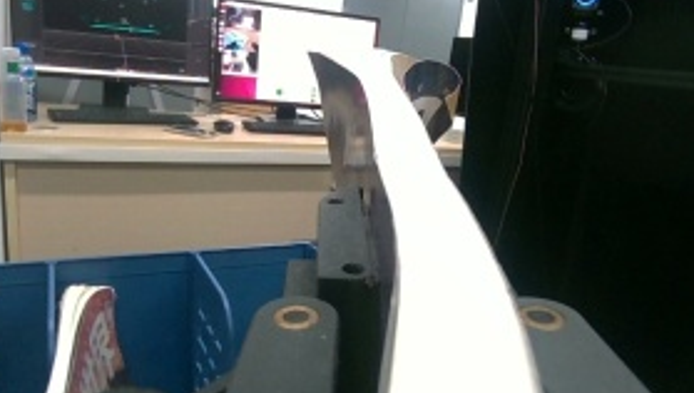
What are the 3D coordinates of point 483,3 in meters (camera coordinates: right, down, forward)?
(0.379, -0.536, 1.513)

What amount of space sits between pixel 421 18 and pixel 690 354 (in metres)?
4.830

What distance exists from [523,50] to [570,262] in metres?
0.703

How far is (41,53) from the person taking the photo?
5.381 ft

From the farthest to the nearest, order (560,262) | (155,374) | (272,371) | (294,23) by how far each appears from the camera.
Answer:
(294,23) → (560,262) → (155,374) → (272,371)

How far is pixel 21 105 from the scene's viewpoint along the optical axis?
1354mm

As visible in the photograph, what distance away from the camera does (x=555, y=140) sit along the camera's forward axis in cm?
166.6

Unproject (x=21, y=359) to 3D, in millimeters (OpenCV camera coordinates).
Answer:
(-190, 95, 306)

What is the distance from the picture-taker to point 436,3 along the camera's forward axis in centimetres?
567.8

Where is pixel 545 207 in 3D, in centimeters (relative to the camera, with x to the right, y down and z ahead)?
(62.8, 3.6, 172.4)

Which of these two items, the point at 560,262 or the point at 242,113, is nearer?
the point at 560,262

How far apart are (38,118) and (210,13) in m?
0.649

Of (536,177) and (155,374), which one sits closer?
(155,374)

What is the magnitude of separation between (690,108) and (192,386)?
1418 mm

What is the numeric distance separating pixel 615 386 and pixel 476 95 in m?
1.609

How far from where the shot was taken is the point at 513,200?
168.5 centimetres

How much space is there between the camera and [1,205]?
4.346 ft

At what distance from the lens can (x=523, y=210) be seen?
1.705m

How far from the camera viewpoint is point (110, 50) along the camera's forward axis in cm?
172.4

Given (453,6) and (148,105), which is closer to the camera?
(148,105)

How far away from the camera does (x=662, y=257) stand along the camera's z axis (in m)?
1.462

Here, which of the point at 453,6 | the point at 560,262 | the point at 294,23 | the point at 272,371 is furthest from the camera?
the point at 453,6

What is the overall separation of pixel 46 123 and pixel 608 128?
1.633 meters
